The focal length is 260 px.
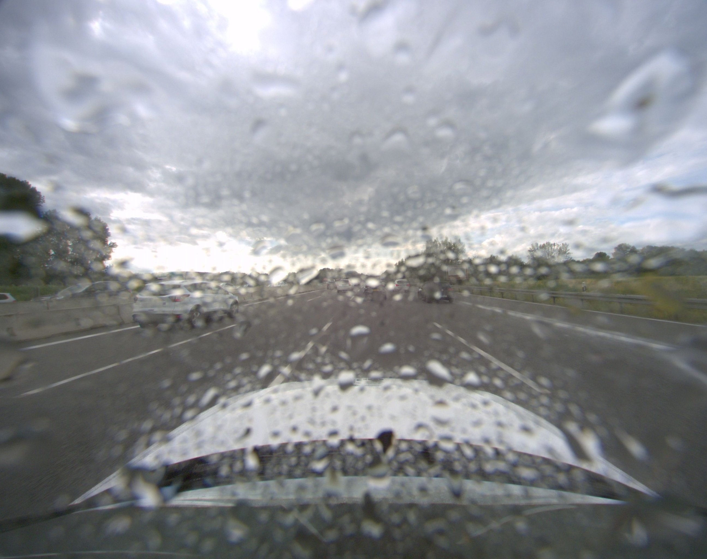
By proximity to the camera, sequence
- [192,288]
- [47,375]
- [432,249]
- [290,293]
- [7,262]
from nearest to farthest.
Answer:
[47,375], [192,288], [290,293], [432,249], [7,262]

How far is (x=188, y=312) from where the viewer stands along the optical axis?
880cm

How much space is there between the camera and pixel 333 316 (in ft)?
36.3

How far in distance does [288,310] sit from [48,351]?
8.43m

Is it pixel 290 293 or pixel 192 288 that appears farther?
pixel 290 293

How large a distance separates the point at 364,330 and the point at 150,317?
5924mm

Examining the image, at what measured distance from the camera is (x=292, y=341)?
684 cm

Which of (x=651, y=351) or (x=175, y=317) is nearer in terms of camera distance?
(x=651, y=351)

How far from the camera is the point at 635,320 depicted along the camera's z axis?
8603 mm

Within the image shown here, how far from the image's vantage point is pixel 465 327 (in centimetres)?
805

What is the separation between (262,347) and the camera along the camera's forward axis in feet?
19.8

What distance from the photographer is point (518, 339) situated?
6477mm

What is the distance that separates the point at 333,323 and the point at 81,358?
20.3ft

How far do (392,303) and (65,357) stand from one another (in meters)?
13.8

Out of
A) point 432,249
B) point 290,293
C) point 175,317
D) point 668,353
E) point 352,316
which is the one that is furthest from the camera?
point 432,249

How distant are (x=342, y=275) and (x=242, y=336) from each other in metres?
25.9

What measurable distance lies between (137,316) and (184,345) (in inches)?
60.7

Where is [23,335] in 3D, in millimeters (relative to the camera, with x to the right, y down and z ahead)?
(-9383, 1597, 7409)

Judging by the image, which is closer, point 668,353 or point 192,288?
point 668,353

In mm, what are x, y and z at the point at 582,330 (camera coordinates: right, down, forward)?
(6243, 1437, 7375)

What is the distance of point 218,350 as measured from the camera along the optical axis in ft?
19.1

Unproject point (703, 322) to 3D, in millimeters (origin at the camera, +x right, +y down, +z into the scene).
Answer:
(10794, 1373, 8272)

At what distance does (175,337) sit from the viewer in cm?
747
